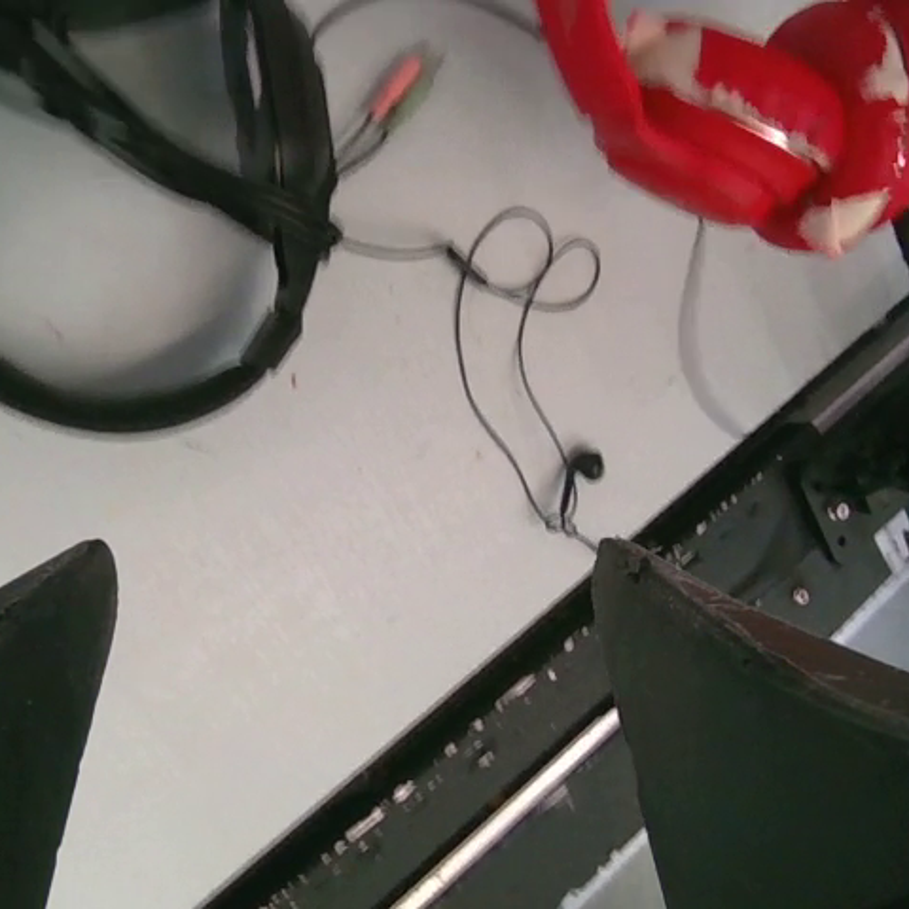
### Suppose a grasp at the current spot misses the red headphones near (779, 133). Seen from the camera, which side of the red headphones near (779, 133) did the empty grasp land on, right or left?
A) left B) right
A

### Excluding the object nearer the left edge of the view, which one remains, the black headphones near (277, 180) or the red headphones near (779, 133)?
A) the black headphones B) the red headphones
B

